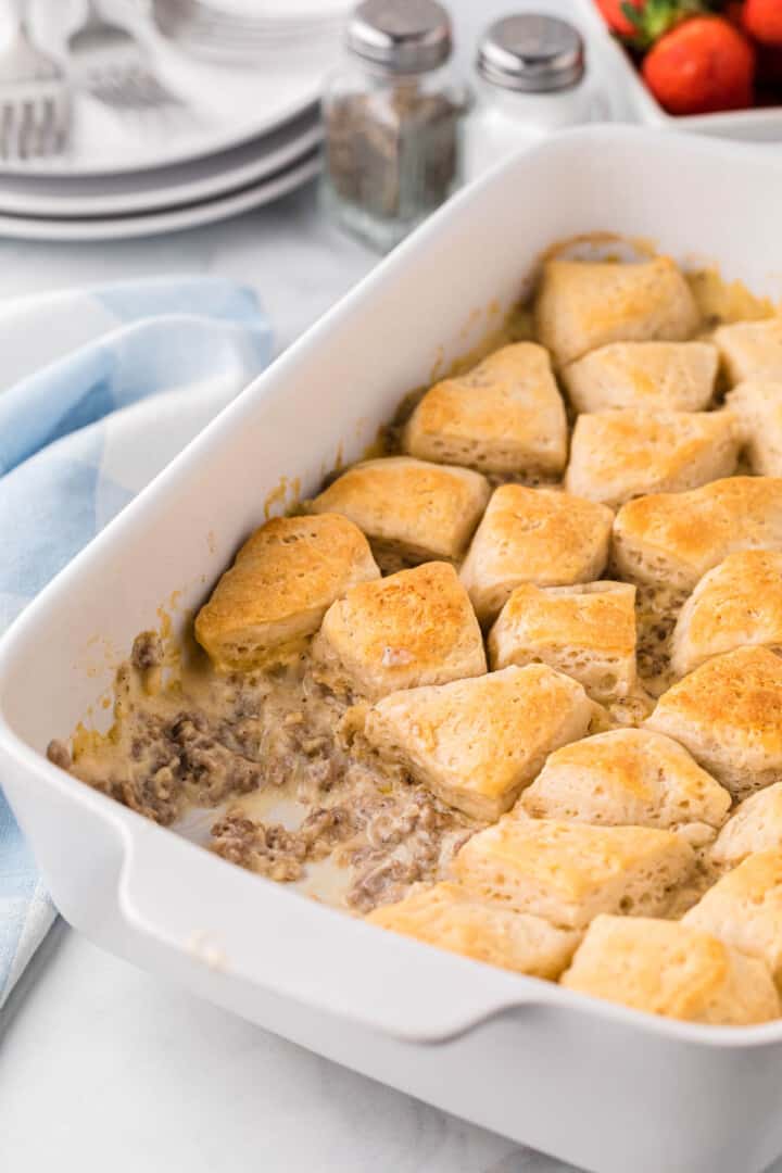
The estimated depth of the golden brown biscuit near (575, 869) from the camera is 0.615 metres.
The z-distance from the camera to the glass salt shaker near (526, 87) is 0.837 metres.
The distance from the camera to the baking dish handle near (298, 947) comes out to 0.568 metres.
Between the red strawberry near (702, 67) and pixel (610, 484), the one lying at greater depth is the red strawberry near (702, 67).
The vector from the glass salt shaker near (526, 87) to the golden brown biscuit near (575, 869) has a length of 0.325 metres.
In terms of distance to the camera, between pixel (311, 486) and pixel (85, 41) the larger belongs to pixel (85, 41).
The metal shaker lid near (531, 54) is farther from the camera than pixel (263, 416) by 0.139 metres.
